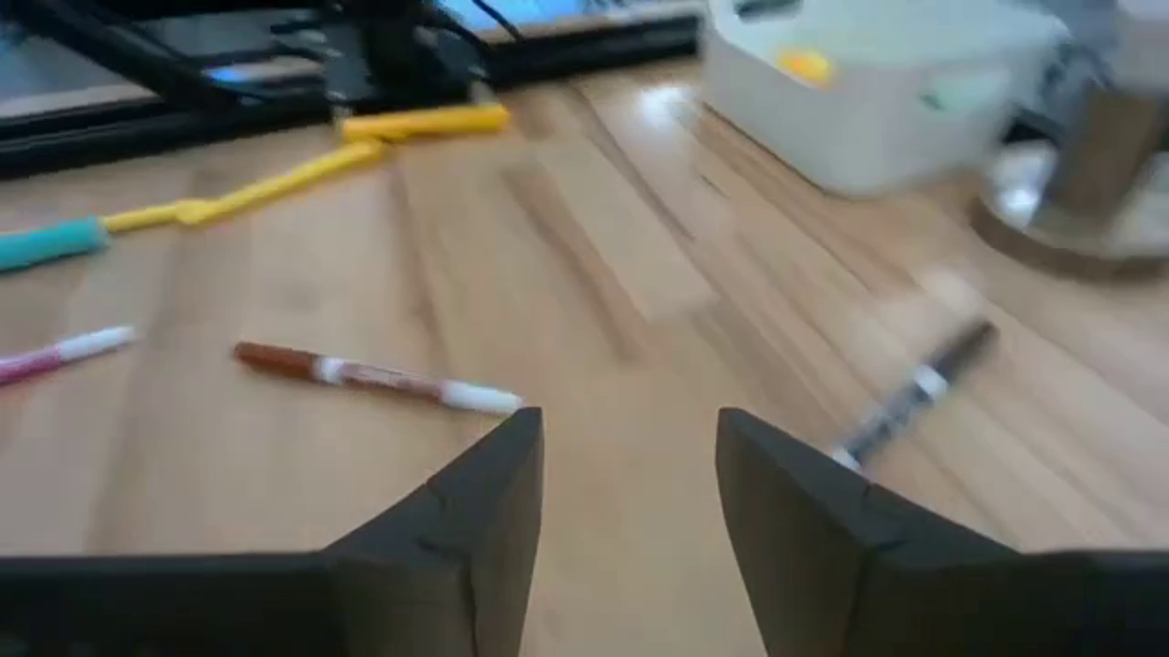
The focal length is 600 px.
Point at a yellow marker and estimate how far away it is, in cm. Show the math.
Location: (362, 152)
Opposite edges: (183, 222), (382, 144)
Size in pixels = sqrt((382 - 183)^2 + (222 - 144)^2) = 214 px
True size: about 13.5 cm
Distance from the camera = focal length * true size / size in pixels = 600 * 13.5 / 214 = 37.9 cm
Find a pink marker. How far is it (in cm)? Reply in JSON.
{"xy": [75, 345], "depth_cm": 27.5}
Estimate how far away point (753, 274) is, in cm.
30.3
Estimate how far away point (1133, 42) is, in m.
0.248
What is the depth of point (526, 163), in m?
0.402
